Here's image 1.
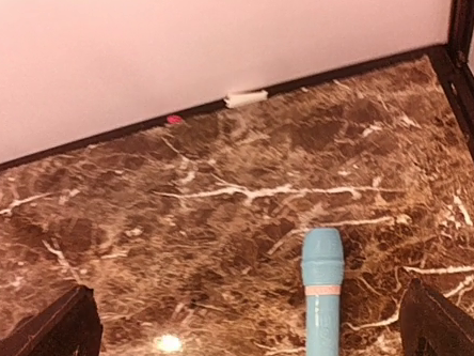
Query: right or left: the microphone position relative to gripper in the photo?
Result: Right.
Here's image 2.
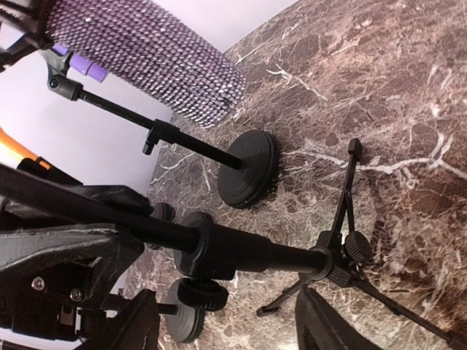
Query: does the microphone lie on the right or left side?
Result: Left.
